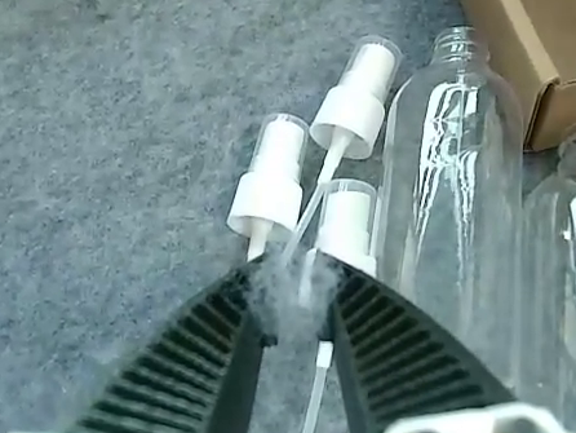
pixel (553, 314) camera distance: 16.6 centimeters
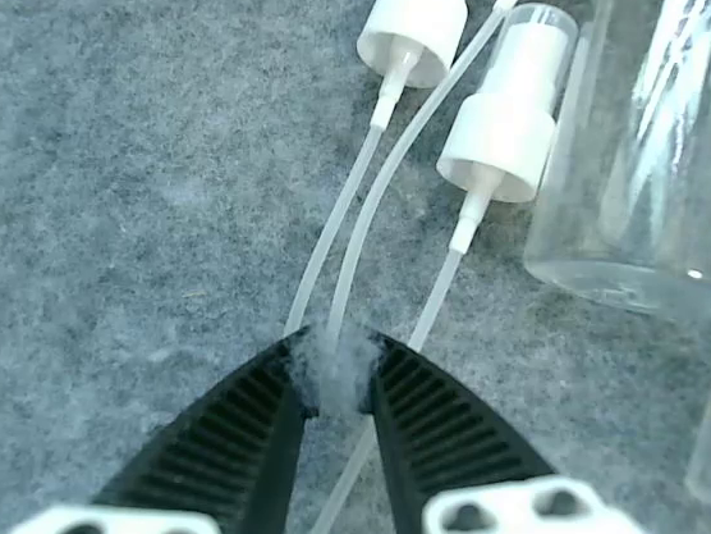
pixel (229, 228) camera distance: 14.9 centimeters
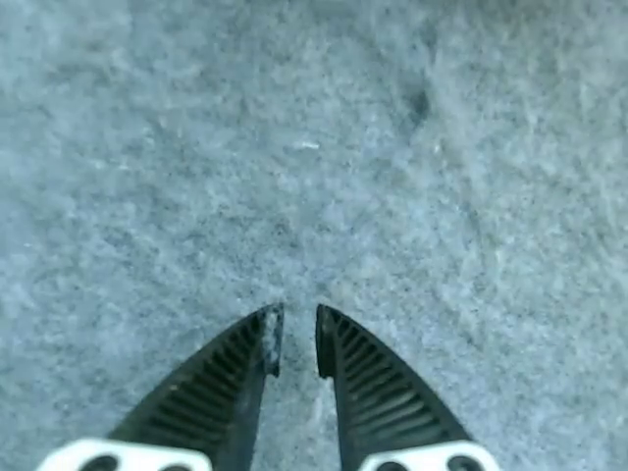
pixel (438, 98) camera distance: 14.3 centimeters
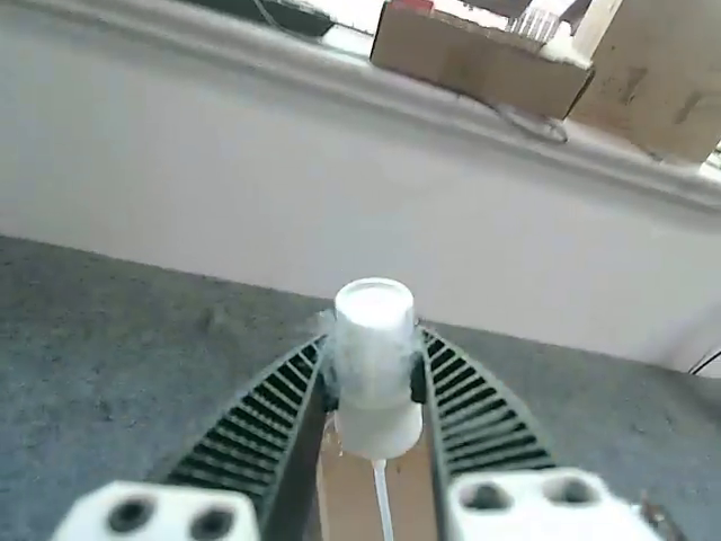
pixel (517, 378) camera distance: 66.4 centimeters
